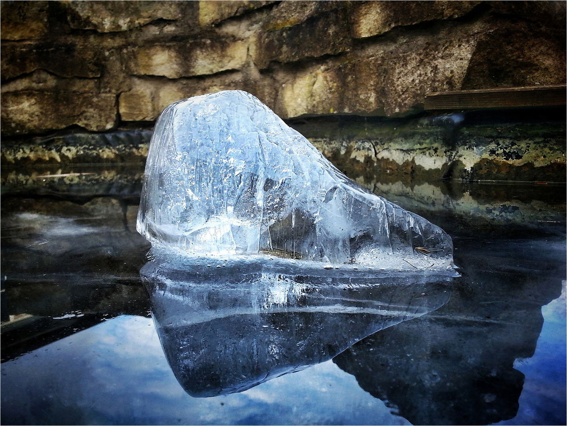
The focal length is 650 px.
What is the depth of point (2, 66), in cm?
162.4
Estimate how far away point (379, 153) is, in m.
1.33
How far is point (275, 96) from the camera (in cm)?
149.0
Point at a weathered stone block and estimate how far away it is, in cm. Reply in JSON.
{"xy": [380, 77], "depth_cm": 127.4}
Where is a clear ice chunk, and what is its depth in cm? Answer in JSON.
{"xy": [268, 194], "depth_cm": 67.3}
